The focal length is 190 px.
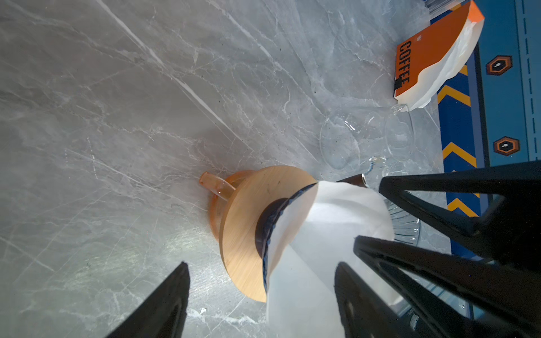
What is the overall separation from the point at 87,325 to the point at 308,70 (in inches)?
16.67

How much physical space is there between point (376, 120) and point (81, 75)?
486 millimetres

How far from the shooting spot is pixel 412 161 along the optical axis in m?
0.480

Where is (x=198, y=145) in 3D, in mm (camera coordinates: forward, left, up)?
(244, 84, 23)

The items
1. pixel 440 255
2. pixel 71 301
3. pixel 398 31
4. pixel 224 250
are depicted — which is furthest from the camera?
pixel 398 31

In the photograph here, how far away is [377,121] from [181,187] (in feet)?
1.357

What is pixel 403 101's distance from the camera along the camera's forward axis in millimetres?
440

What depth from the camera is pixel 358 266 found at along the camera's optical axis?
14.7 centimetres

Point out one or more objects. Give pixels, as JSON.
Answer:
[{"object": "dark blue-patterned dripper", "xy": [270, 219]}, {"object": "white paper coffee filter", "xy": [330, 210]}, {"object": "amber glass cup", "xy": [216, 190]}]

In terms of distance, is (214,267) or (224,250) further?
(214,267)

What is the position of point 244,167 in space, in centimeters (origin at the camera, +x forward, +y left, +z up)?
(27.2, 2.7, -0.3)

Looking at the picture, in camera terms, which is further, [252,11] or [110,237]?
[252,11]

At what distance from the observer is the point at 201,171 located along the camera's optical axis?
245mm

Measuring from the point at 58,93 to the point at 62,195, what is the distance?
0.094m

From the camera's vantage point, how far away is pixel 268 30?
0.297m

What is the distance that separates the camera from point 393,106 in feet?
1.462

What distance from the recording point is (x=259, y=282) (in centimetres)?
16.9

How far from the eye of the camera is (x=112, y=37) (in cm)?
20.7
